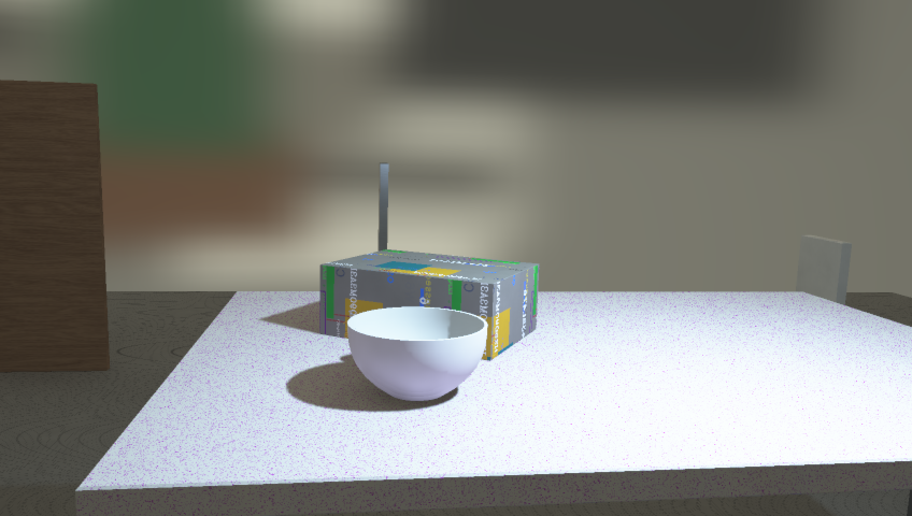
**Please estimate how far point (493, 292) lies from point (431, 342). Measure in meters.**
0.199

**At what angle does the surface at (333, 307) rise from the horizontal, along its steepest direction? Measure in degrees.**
90

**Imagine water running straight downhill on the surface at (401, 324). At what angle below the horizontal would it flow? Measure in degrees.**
82

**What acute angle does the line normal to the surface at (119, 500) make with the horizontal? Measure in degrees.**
0

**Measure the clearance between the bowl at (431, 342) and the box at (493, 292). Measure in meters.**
0.068

